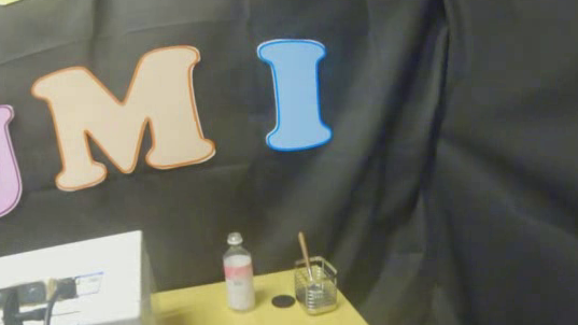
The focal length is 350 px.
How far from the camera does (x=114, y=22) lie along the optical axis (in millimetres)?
634

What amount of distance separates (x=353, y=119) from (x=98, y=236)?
2.229ft

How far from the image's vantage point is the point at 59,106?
620 mm

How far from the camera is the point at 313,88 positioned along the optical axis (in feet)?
2.630

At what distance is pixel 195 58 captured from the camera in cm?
70.1

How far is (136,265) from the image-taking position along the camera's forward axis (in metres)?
0.440

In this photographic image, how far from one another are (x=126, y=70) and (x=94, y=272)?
477 millimetres

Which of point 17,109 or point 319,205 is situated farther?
point 319,205

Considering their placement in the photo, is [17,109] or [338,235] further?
[338,235]

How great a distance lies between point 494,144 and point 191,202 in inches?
29.23

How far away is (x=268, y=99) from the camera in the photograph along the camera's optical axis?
0.773m

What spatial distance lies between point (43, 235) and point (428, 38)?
1.141m

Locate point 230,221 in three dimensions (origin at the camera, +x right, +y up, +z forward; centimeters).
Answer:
(-13.6, -15.5, 79.7)

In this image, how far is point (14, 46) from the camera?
56.3cm

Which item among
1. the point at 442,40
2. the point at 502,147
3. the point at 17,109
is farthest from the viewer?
the point at 442,40

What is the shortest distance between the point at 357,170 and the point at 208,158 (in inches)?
14.36

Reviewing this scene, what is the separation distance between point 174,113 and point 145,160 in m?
0.132

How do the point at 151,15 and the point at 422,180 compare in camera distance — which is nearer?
the point at 151,15

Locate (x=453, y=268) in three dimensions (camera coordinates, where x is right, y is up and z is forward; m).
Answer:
(0.475, -0.295, 0.861)

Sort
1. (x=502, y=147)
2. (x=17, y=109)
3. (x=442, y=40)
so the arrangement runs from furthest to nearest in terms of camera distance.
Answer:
(x=442, y=40), (x=502, y=147), (x=17, y=109)

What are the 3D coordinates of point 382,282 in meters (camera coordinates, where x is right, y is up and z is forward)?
(0.295, -0.390, 0.971)

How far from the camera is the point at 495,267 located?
73.2cm

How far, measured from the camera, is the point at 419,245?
955 mm
